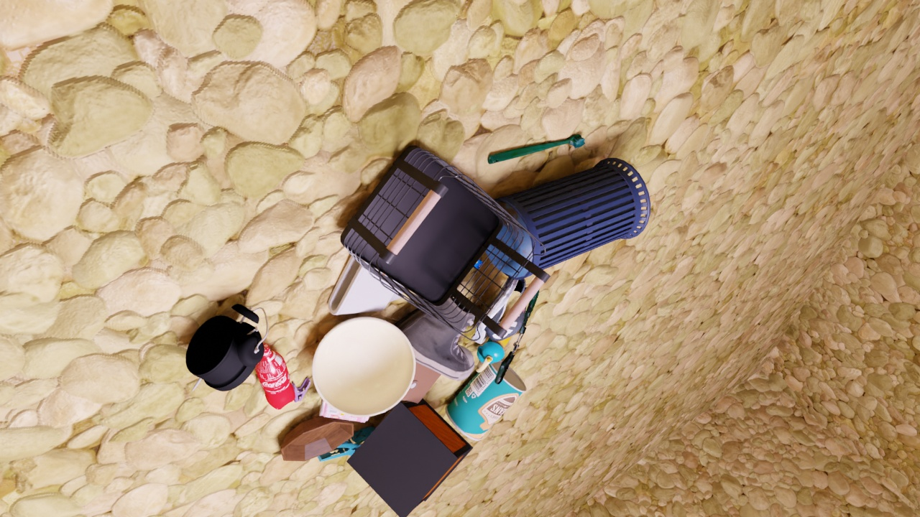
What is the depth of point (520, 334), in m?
1.28
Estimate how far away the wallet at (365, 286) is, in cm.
94.5
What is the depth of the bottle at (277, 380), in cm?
93.9
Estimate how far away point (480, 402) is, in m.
1.32
